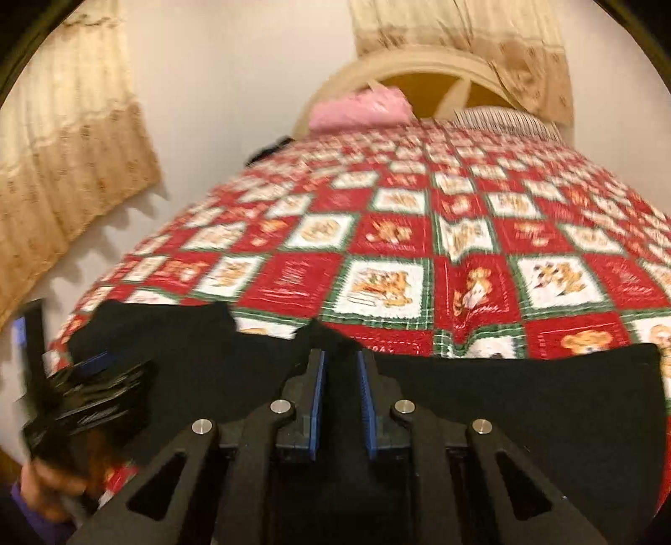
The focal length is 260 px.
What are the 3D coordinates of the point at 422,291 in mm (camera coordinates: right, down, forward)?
(72, 3, 216)

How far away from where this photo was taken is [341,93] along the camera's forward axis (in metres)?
1.393

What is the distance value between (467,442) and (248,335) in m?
0.174

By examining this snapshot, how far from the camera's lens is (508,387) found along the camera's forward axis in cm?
11.0

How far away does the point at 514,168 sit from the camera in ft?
1.451

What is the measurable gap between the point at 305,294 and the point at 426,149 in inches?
24.81

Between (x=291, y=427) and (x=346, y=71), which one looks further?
(x=346, y=71)

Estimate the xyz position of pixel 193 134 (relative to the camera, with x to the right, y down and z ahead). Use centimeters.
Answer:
(-102.0, -108.3, 136.9)

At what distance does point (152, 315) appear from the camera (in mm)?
229

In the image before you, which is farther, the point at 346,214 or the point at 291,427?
the point at 346,214

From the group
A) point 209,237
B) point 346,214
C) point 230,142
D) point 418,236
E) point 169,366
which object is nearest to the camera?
point 169,366

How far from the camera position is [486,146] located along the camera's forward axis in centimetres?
64.1

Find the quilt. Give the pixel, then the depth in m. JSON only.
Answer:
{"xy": [386, 235], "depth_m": 0.296}

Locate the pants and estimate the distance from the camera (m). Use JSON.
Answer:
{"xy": [524, 390], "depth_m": 0.105}

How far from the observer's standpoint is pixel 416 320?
19.2 centimetres

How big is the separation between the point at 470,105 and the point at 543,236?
1569 mm

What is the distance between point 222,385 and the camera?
160mm

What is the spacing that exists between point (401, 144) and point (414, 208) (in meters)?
0.549

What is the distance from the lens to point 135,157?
956mm
